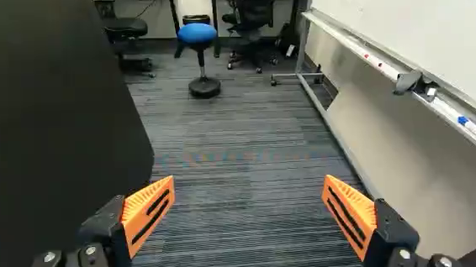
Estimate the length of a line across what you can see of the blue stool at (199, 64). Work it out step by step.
Real span ~ 60.2 cm
Endpoints: (196, 24), (202, 96)
Apparent span = sqrt((202 - 196)**2 + (96 - 24)**2) = 72 px
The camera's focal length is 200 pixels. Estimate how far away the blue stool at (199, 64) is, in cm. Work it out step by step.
Depth = focal length * real span / apparent span = 200 * 60.2 / 72 = 167.2 cm
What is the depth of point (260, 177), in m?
1.256
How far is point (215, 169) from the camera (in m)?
1.305
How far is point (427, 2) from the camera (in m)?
0.676
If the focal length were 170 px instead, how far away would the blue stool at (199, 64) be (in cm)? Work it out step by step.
Depth = focal length * real span / apparent span = 170 * 60.2 / 72 = 142.1 cm
